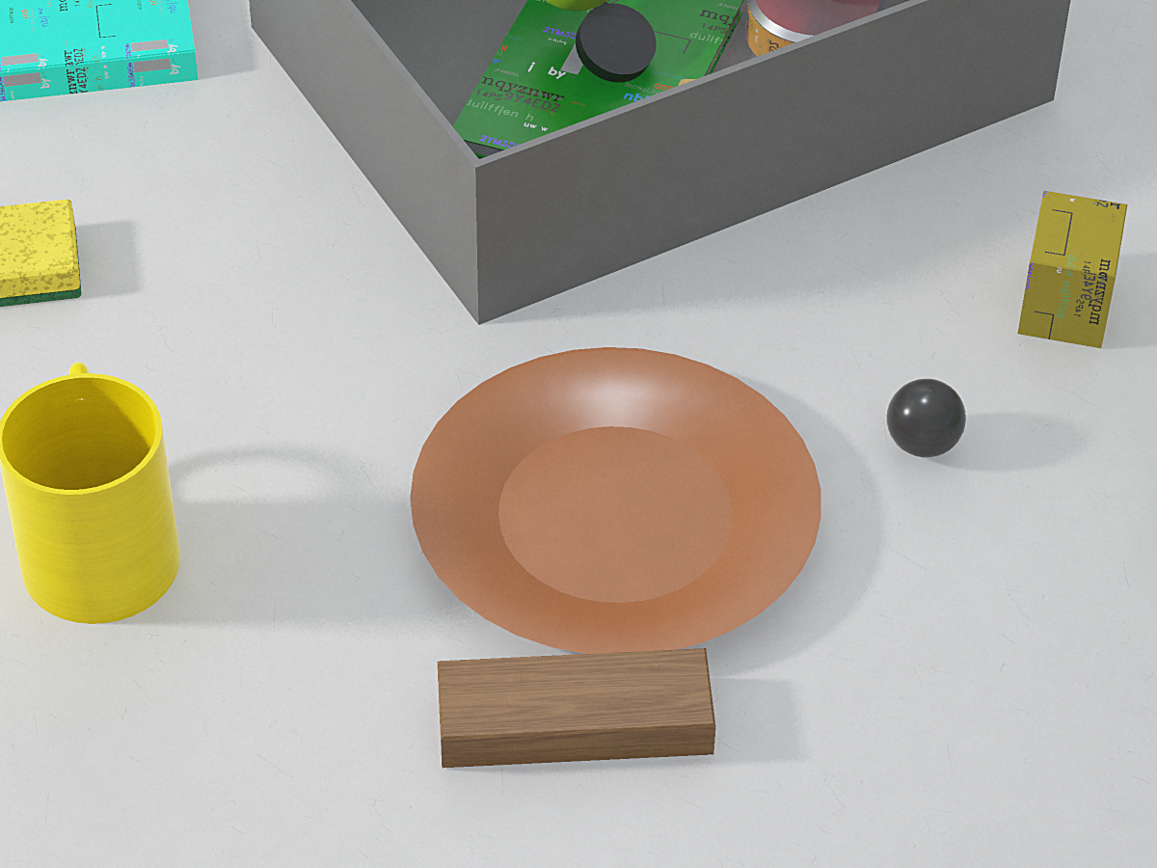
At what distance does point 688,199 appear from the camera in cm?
169.6

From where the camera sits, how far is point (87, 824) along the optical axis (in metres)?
1.440

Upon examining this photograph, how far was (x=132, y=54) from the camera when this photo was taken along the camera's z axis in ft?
5.890

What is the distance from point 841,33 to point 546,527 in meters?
0.336

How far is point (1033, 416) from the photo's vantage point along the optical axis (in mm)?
1631

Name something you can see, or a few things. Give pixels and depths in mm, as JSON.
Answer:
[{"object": "ball", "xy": [926, 418], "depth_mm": 1579}, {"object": "block", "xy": [576, 708], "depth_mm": 1459}]

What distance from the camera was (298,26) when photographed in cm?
176.7

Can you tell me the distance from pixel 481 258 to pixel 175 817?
373mm

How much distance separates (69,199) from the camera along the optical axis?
174.2 cm

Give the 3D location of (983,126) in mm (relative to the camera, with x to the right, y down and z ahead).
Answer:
(246, -186, 1793)

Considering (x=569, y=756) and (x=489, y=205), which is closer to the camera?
(x=569, y=756)

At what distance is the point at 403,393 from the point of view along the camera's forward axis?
1638 mm

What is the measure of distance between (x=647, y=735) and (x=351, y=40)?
47.1 centimetres

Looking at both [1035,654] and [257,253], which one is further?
[257,253]

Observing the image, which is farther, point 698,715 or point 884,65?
point 884,65

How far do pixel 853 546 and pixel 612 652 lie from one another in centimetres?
15.7

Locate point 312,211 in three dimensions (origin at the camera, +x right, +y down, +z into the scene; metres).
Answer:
(-0.156, -0.131, 1.737)

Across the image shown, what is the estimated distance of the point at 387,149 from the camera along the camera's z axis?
170.4 centimetres
